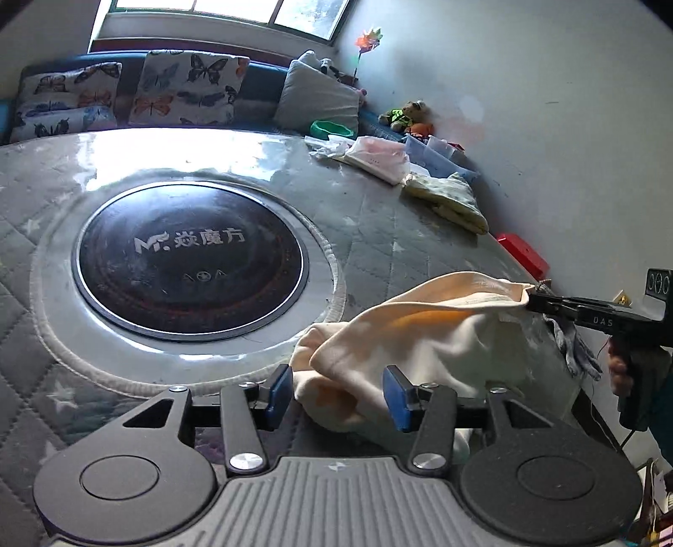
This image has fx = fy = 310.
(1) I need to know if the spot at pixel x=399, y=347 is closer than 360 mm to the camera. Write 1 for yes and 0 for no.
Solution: 1
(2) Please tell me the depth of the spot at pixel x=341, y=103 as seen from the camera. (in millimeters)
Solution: approx. 1929 mm
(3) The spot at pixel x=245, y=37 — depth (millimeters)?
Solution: approx. 1891 mm
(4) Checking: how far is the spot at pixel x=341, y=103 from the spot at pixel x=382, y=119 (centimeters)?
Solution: approx. 32.2 cm
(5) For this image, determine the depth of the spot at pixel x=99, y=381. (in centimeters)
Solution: approx. 15.5 cm
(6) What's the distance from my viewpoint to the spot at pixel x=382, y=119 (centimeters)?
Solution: approx. 203.0 cm
